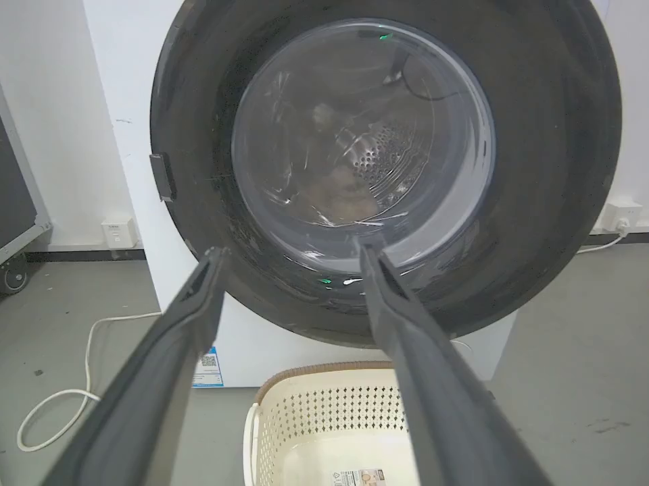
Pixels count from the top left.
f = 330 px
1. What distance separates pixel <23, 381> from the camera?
27 inches.
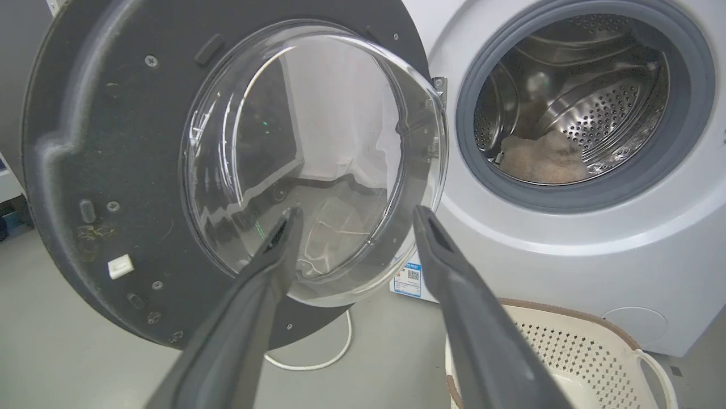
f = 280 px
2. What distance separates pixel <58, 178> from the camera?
7 inches.
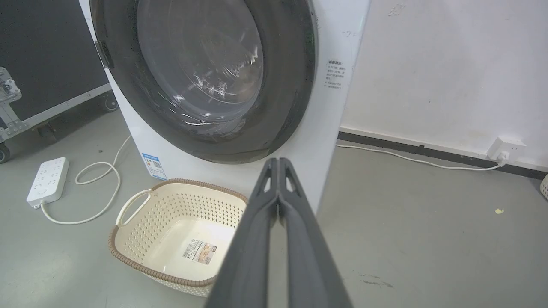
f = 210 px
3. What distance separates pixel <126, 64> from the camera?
19 inches.
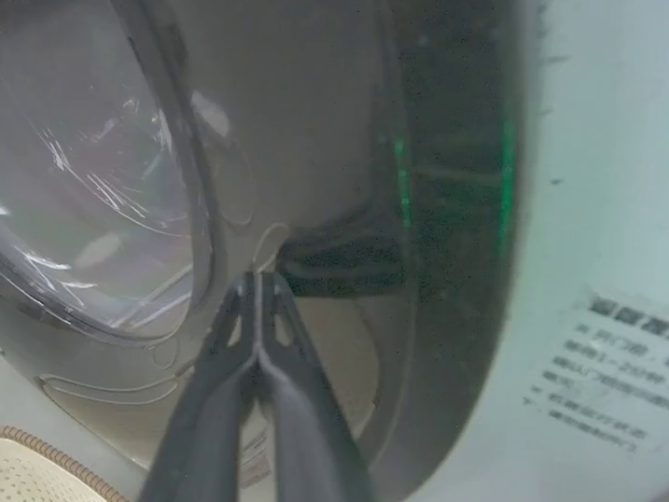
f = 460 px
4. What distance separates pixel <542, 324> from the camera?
5 inches.
